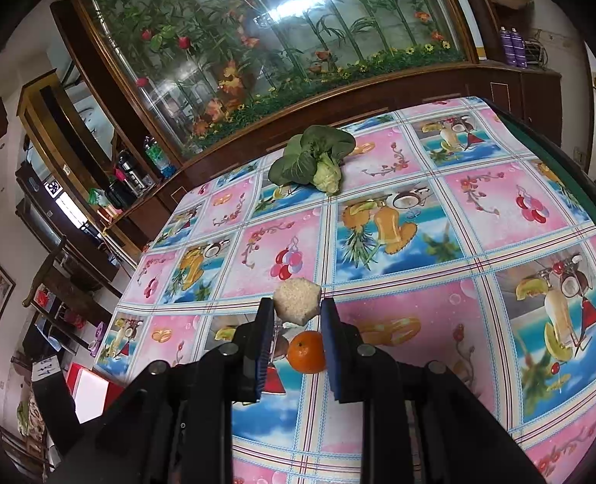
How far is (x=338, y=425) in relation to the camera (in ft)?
0.41

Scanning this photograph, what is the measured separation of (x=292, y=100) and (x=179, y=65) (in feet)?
2.22

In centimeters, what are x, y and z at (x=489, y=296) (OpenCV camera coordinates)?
(14.8, 4.1, 13.5)

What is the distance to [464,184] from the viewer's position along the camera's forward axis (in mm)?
222

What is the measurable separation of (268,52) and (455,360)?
1281 mm

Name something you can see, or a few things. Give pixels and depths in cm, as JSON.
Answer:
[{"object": "orange", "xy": [307, 352], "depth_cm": 14.8}]

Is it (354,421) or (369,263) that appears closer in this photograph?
(354,421)

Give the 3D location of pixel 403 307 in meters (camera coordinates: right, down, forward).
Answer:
(0.083, 0.051, 0.168)

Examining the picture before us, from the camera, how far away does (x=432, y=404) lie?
50 millimetres

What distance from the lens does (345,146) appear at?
0.31m

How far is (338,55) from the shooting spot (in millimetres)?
860

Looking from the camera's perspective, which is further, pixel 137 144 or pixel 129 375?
pixel 137 144

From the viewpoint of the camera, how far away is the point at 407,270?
0.19m

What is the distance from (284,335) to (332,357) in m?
0.13

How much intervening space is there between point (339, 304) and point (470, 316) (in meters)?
0.11

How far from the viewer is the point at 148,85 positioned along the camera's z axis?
3.164ft

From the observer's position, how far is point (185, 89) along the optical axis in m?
1.01

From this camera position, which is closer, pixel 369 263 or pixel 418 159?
pixel 369 263
